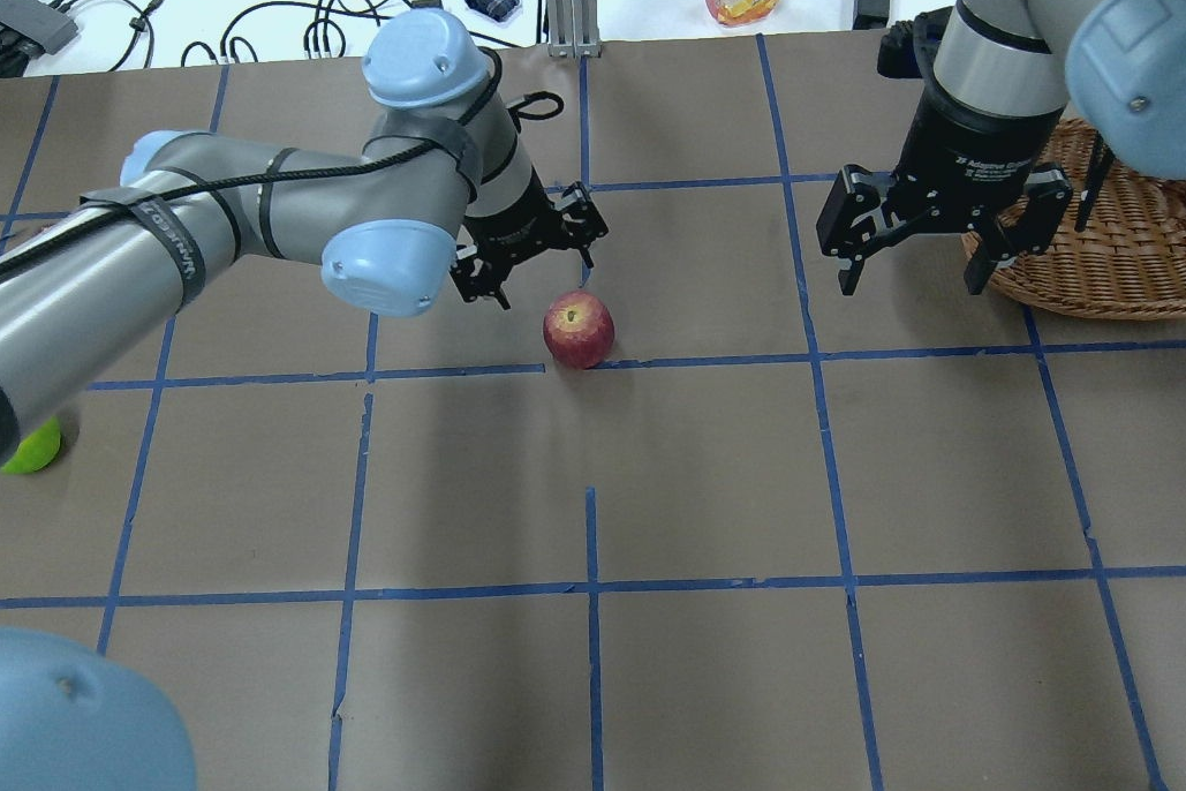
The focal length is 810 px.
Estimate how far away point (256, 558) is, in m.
0.814
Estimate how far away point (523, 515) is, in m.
0.820
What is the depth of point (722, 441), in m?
0.839
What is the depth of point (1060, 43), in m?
0.330
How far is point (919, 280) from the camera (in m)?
0.904
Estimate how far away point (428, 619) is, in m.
0.782
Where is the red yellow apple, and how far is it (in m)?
(579, 325), 0.840 m
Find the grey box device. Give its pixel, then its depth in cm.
(48, 28), 122.9 cm
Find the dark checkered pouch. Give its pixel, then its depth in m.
(496, 1), 1.210 m
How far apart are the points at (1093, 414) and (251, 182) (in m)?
0.824
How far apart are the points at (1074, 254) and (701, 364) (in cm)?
43.5
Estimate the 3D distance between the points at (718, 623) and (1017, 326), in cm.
46.0
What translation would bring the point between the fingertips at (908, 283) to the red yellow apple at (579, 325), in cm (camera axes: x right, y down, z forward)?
-24.1, 1.5, 24.5
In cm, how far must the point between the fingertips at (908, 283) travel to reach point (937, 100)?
16.2
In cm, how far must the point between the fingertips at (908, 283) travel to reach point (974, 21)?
21.9
